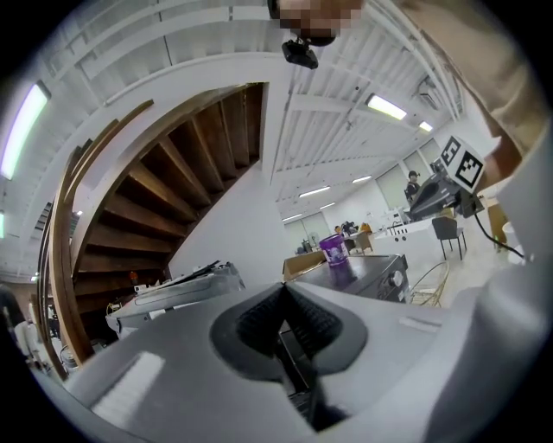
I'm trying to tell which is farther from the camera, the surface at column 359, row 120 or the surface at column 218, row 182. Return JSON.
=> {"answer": "surface at column 359, row 120"}
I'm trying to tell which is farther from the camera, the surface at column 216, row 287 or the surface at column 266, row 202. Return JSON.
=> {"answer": "surface at column 266, row 202"}
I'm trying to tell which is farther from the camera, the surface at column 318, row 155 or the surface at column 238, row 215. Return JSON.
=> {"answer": "surface at column 318, row 155"}
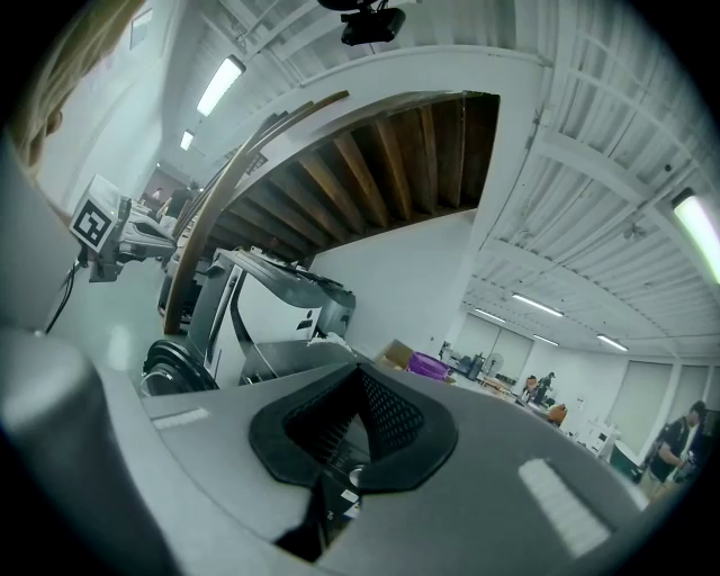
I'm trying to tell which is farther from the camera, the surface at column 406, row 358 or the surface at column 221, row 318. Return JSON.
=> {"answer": "surface at column 406, row 358"}
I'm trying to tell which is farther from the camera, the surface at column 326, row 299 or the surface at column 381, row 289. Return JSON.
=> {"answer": "surface at column 381, row 289"}
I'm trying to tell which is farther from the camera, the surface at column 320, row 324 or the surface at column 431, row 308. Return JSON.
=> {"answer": "surface at column 431, row 308"}
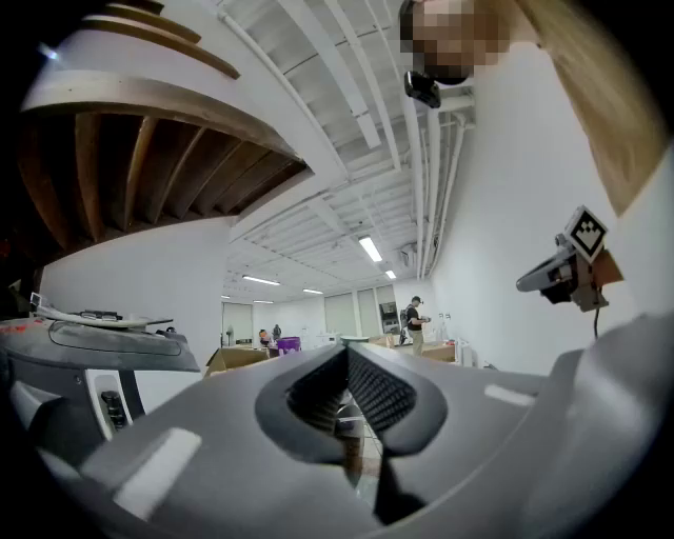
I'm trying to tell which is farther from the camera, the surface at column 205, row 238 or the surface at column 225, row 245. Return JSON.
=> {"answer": "surface at column 225, row 245"}
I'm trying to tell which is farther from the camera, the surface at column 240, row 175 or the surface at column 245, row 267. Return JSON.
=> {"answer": "surface at column 245, row 267"}
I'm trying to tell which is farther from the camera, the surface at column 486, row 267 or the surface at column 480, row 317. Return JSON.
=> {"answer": "surface at column 480, row 317"}
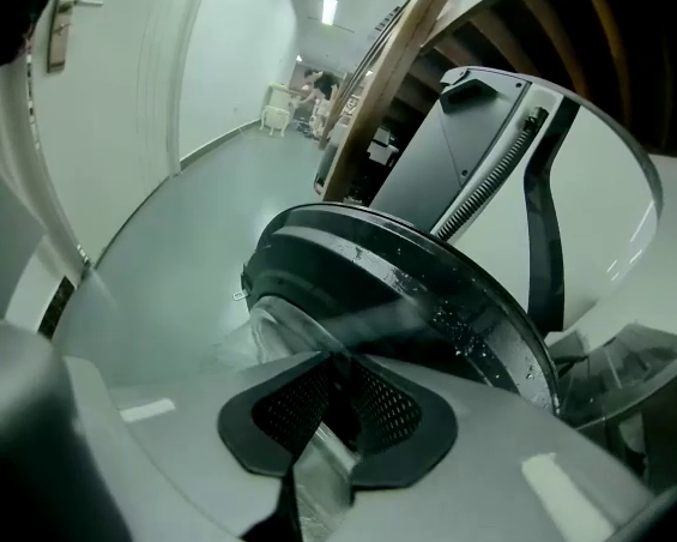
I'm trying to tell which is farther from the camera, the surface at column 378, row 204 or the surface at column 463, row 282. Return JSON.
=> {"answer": "surface at column 378, row 204"}
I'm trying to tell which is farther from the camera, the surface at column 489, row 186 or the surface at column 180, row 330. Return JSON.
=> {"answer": "surface at column 180, row 330"}
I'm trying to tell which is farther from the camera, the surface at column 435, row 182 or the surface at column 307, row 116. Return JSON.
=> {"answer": "surface at column 307, row 116"}
